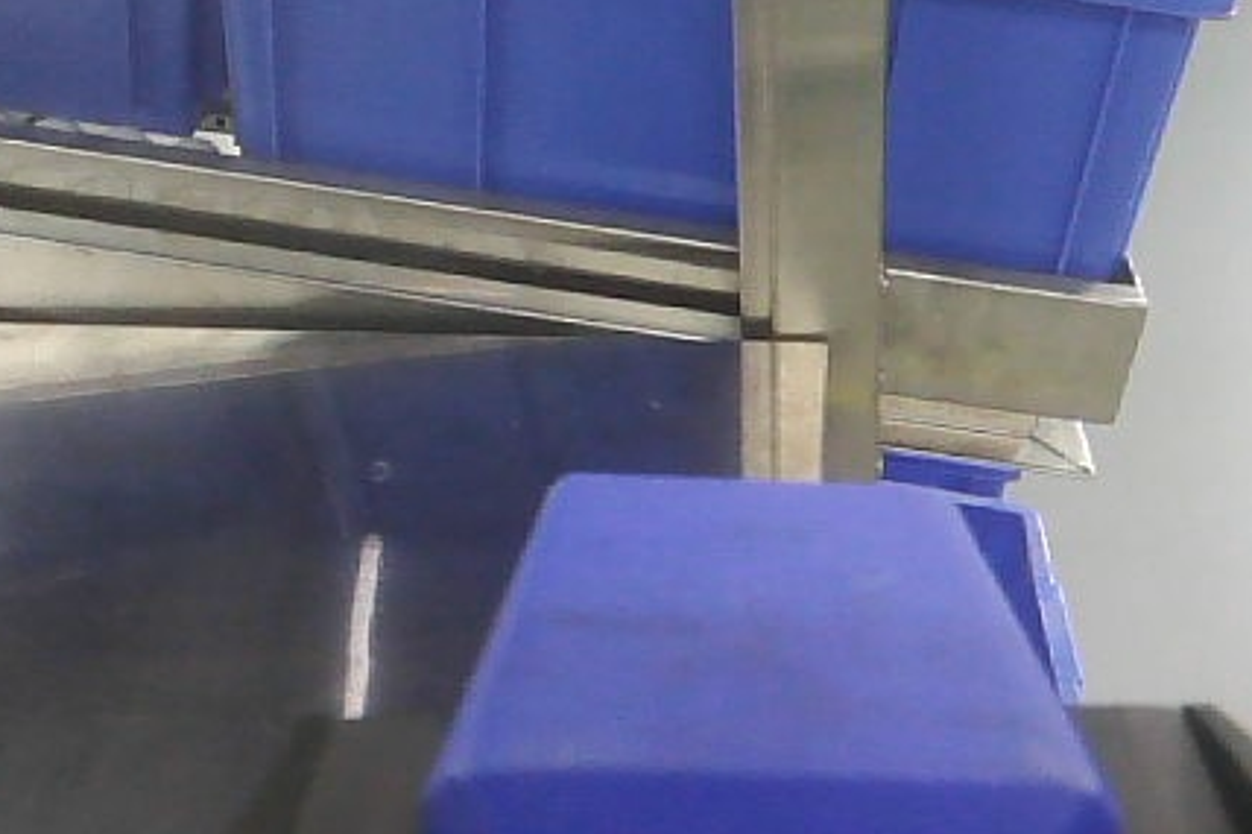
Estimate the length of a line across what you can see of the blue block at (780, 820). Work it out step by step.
Real span ≈ 3.9 cm
Opposite edges: (428, 820), (1115, 820)
Span in pixels = 1115 - 428 = 687 px
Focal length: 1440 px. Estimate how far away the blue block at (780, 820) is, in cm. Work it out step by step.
Depth = focal length × real span / span in pixels = 1440 × 3.9 / 687 = 8.2 cm
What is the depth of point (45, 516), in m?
0.536
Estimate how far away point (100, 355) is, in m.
0.652
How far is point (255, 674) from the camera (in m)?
0.458
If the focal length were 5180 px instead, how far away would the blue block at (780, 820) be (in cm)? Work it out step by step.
Depth = focal length × real span / span in pixels = 5180 × 3.9 / 687 = 29.4 cm
